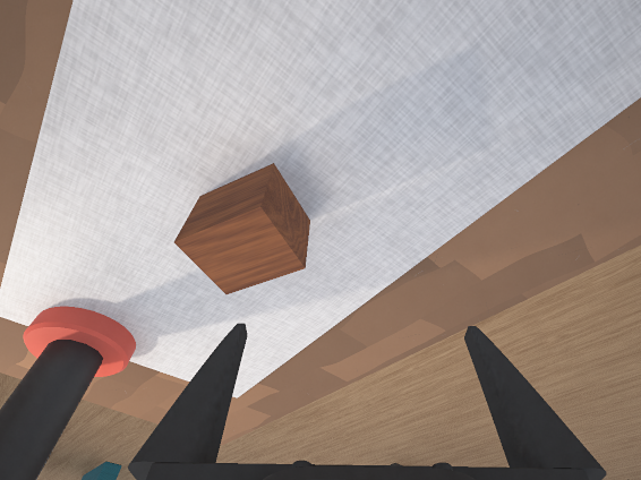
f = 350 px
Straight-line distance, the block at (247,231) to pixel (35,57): 14.3 cm.
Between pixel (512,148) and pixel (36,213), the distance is 32.0 cm.
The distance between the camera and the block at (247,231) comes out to 19.1 cm.
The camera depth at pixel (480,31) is 16.6 cm.
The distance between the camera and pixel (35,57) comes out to 18.7 cm.
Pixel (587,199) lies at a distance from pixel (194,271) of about 29.1 cm.
